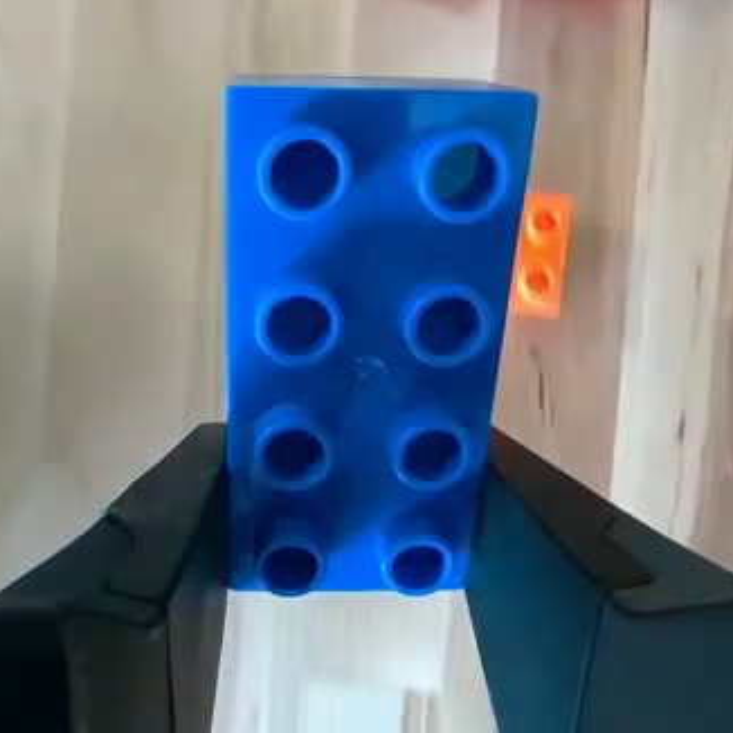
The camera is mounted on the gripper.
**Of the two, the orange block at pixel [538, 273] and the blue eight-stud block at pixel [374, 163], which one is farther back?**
The orange block is further.

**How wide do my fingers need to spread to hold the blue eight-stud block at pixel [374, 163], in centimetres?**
It measures about 3.0 cm.

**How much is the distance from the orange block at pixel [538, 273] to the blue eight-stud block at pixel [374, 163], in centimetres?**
Just about 13.9 cm.

